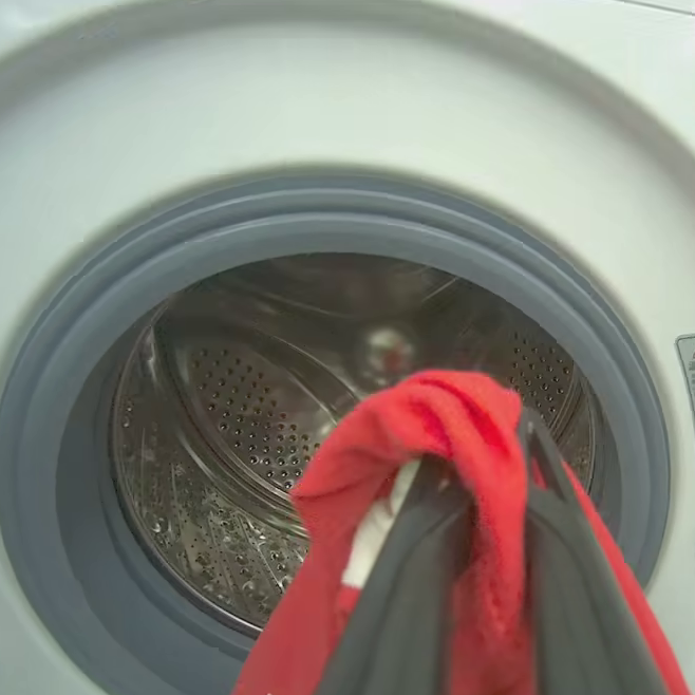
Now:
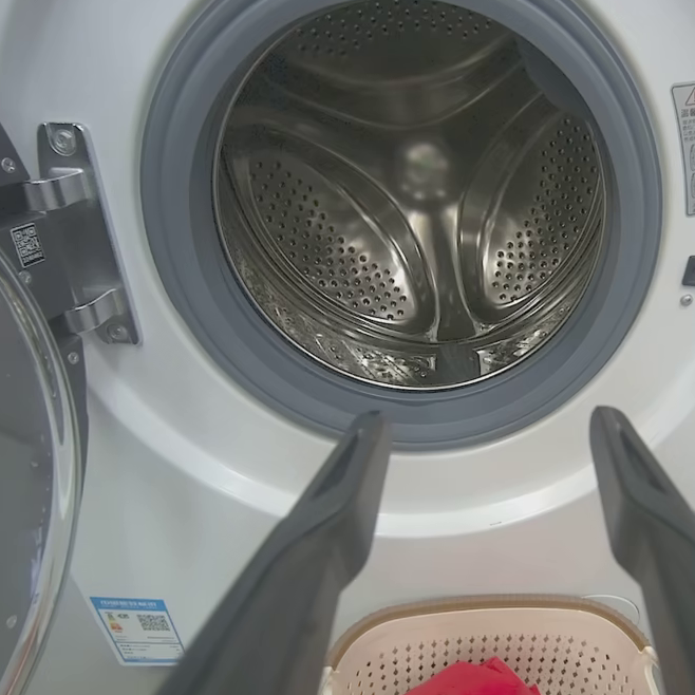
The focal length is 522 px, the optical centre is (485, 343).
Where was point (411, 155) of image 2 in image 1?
[374, 341]
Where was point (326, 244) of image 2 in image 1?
[277, 431]
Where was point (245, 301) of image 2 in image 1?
[139, 581]
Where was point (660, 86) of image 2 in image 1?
[663, 341]
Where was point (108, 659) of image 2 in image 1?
out of view
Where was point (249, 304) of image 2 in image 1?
[145, 583]
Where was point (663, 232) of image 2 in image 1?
[674, 495]
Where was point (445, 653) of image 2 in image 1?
out of view
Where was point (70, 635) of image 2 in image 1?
out of view
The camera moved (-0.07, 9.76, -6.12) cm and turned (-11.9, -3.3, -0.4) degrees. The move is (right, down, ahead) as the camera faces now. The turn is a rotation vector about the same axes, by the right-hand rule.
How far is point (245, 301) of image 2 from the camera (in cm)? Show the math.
In image 1: (139, 581)
Lens distortion: small
Without the rotation = (139, 581) rotated by (11.9, 3.3, 0.4) degrees = (200, 452)
Disparity in y = 452 - 301 = 151 px
Pixels from centre = 452 - 343 = 109 px
Depth = (focal length * move down - pixels from centre * move ahead) / disparity = (522 * 9.76 - 109 * (-6.12)) / 151 = (5094.72 - (-667.08)) / 151 = 5761.8 / 151 = 38.2 cm
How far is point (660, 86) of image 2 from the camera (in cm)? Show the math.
In image 1: (663, 341)
Lens distortion: small
Without the rotation = (663, 341) rotated by (11.9, 3.3, 0.4) degrees = (702, 231)
Disparity in y = 231 - 86 = 145 px
Pixels from centre = 231 - 343 = -112 px
Depth = (focal length * move down - pixels from centre * move ahead) / disparity = (522 * 9.76 - (-112) * (-6.12)) / 145 = (5094.72 - 685.44) / 145 = 4409.28 / 145 = 30.4 cm
